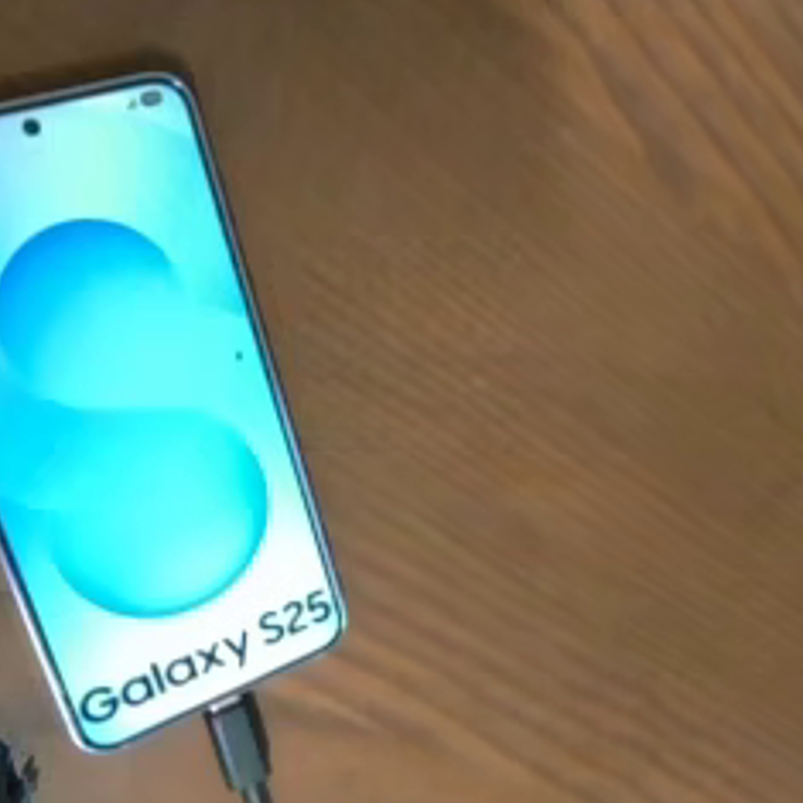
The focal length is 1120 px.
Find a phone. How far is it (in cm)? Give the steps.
Location: (46, 196)
Endpoints: (13, 105), (228, 696)
Apparent size = √((228 - 13)² + (696 - 105)²) = 629 px
True size ≈ 14.4 cm
Distance = focal length · true size / apparent size = 1120 · 14.4 / 629 = 25.6 cm
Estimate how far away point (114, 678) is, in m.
0.258
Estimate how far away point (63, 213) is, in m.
0.236
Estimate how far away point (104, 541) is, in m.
0.251
